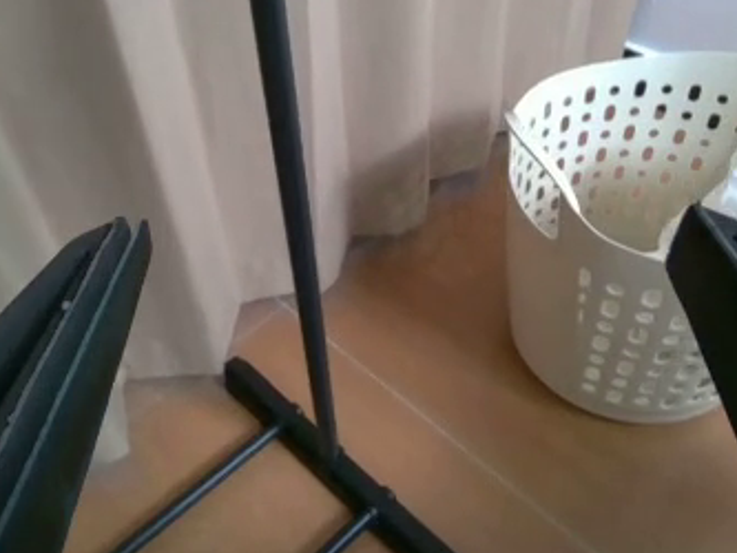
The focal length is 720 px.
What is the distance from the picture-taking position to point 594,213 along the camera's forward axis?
1094 millimetres

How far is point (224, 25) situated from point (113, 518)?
1.930 feet

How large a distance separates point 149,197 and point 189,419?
0.350m

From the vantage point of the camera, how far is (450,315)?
1078 millimetres

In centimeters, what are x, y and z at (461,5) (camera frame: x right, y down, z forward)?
(12.7, -37.5, 99.9)

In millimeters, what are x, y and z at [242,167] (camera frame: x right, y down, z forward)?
(-157, -136, 891)

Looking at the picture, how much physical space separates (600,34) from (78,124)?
1003mm

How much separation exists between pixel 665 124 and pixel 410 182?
362 mm

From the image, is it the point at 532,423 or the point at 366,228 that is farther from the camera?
the point at 366,228

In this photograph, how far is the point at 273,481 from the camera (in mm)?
900

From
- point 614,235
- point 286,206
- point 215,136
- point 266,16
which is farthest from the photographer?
point 614,235

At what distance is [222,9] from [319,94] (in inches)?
6.44

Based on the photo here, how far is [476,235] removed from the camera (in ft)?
3.924

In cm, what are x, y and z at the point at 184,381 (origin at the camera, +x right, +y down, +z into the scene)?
(-25.6, 14.5, 100.2)

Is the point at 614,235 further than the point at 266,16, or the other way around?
the point at 614,235

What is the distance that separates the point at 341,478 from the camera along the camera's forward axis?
34.35 inches

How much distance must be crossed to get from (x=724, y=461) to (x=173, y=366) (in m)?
0.704

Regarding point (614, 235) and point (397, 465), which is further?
point (614, 235)

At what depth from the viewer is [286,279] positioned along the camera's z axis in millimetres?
1043

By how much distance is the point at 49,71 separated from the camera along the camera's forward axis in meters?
0.627

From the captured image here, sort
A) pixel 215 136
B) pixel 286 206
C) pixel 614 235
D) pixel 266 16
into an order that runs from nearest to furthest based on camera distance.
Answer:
1. pixel 266 16
2. pixel 286 206
3. pixel 215 136
4. pixel 614 235

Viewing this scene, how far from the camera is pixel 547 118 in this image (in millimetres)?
940

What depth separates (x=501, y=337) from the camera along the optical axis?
1.043 m
